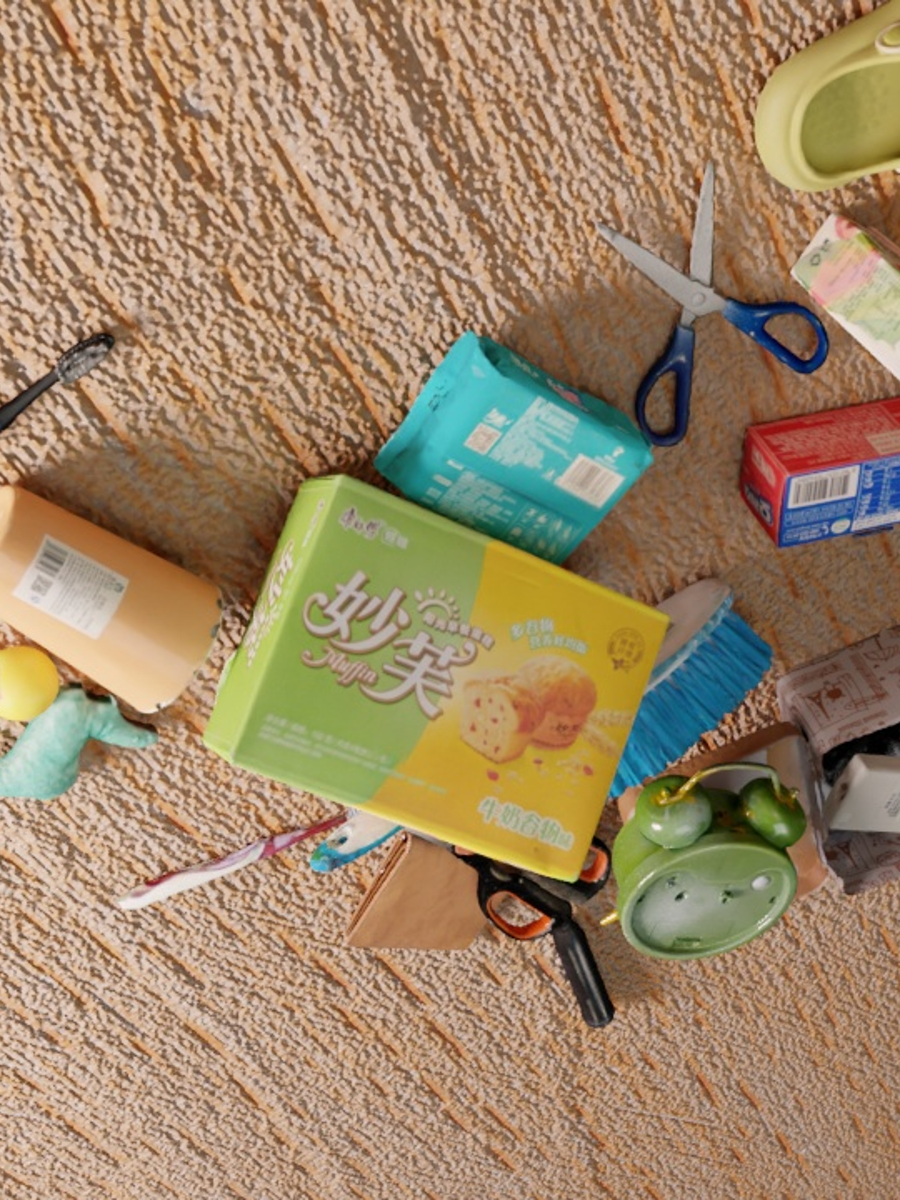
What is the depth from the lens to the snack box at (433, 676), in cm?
81.7
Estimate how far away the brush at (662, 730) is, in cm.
91.5
